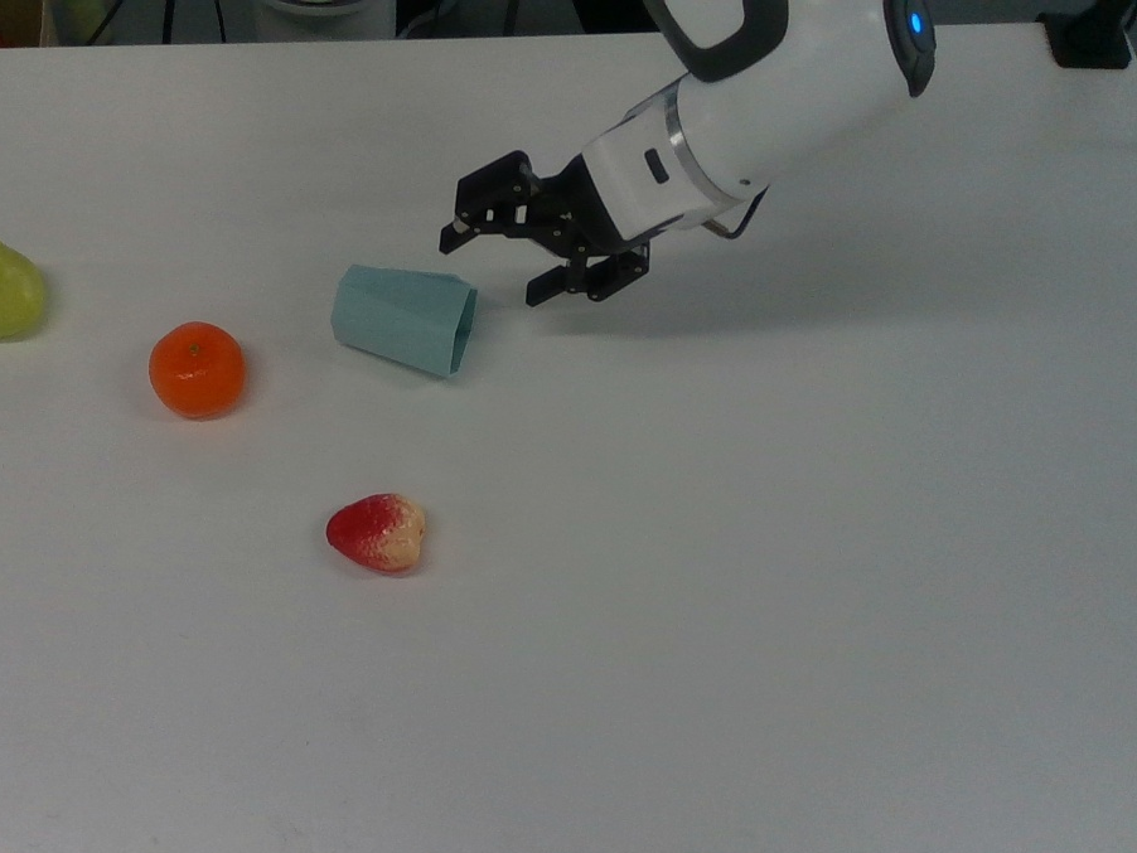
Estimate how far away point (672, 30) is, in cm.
65.8
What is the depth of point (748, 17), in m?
0.622
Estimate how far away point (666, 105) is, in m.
0.693
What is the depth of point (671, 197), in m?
0.684
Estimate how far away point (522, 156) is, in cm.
76.5
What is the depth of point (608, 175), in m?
0.674
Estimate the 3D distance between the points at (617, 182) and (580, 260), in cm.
14.6
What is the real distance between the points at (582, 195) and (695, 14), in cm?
14.4
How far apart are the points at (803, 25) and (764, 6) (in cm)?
2.4
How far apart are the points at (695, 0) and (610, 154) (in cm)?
9.5
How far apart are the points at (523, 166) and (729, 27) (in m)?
0.174
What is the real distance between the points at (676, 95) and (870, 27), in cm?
12.2
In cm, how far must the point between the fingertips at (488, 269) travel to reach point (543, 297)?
4.9
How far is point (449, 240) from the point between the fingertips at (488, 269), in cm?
5.1
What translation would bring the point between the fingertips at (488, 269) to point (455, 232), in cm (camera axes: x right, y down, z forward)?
-2.7, -1.9, -4.5
